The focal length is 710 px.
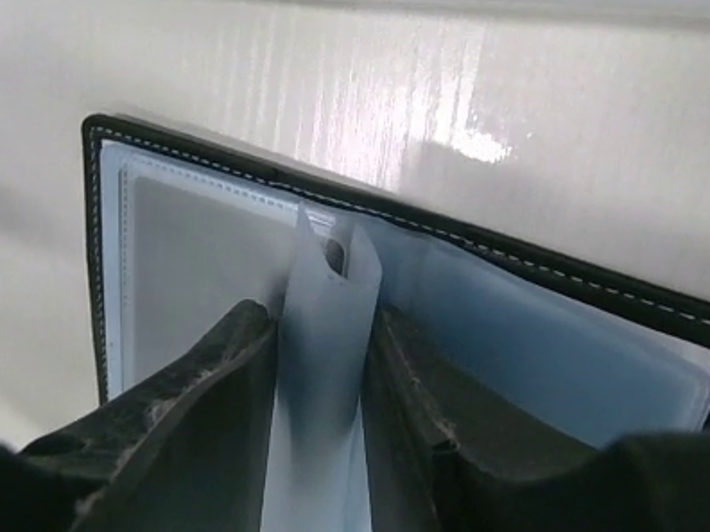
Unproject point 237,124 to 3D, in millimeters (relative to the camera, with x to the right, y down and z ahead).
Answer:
(-27, -32, 157)

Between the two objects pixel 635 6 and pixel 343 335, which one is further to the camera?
pixel 343 335

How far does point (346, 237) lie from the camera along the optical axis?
14.4 cm

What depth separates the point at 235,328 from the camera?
12.2 cm

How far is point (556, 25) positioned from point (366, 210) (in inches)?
2.02

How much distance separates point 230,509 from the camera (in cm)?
8.8

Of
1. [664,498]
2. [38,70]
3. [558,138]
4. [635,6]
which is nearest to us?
[664,498]

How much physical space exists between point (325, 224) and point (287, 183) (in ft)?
0.044

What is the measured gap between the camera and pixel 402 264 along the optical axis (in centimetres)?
14.1

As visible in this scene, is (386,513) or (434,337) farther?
(434,337)

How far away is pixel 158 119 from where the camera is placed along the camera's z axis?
16.9 cm

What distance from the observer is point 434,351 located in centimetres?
11.2

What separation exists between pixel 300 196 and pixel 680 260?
74 millimetres

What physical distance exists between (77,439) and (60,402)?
0.583 ft

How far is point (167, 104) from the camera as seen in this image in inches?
6.54

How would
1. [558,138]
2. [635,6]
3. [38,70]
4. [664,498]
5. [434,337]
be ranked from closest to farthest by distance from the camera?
[664,498]
[635,6]
[558,138]
[434,337]
[38,70]

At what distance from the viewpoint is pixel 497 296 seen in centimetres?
13.3

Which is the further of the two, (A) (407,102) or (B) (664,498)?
(A) (407,102)

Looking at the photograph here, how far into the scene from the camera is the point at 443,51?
128 millimetres

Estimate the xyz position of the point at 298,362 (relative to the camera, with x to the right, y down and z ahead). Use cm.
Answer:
(-1.2, 1.9, 14.3)

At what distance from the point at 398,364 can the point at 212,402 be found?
0.030 m

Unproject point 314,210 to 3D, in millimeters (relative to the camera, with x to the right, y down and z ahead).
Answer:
(-9, -12, 148)

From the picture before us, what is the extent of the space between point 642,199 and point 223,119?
0.298 feet
